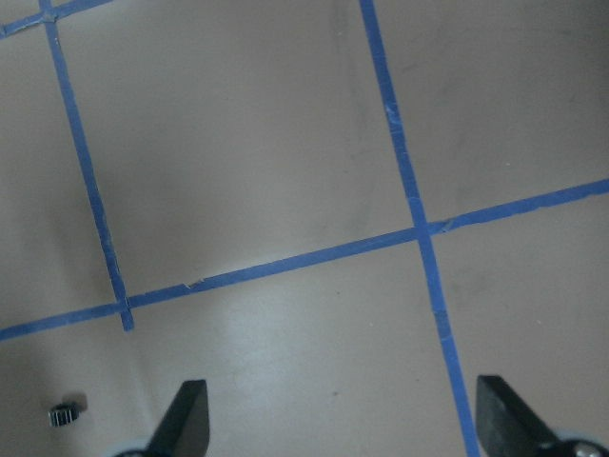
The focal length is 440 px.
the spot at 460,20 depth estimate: 32.2 cm
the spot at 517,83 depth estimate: 32.1 cm
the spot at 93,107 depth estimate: 35.3 cm
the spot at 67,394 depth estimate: 37.2 cm
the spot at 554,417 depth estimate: 33.6 cm
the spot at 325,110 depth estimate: 33.6 cm
